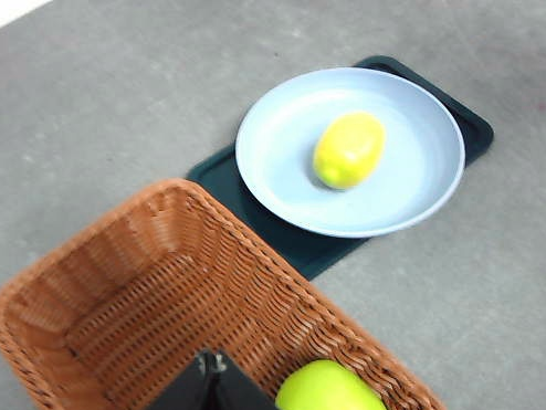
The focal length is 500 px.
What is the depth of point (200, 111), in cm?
54.5
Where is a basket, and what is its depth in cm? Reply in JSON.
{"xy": [149, 300], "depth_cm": 42.7}
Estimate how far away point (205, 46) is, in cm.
59.5
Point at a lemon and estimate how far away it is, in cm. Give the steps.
Position in the image: (349, 149)
Opposite edges: (323, 182), (375, 117)
Size in pixels = sqrt((375 - 323)^2 + (182 - 117)^2) = 83 px
Real size: about 7.0 cm
Distance = focal length * real size / size in pixels = 500 * 7.0 / 83 = 42.2 cm
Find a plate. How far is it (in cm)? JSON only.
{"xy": [424, 166], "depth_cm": 46.4}
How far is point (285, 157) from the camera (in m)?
0.49
